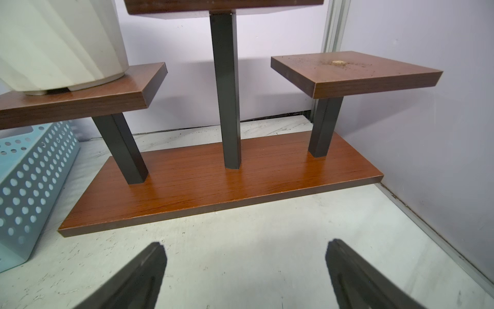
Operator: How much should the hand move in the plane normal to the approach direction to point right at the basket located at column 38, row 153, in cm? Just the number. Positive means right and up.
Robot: [-31.0, -3.1]
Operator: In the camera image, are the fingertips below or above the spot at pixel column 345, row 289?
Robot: above
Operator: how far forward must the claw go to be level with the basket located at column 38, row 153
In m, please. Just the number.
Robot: 0.164
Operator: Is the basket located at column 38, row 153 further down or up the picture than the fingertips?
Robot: up
